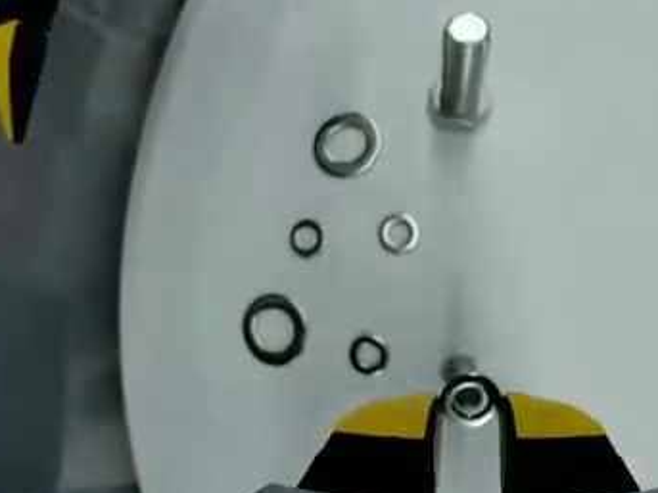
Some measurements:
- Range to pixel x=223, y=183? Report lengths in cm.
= 22.3
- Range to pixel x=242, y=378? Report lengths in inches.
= 7.9
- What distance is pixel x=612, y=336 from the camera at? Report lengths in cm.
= 15.6
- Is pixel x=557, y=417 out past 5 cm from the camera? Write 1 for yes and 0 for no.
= 1
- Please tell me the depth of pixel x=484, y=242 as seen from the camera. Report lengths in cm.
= 18.1
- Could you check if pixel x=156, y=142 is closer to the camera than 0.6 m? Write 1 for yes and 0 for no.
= 1
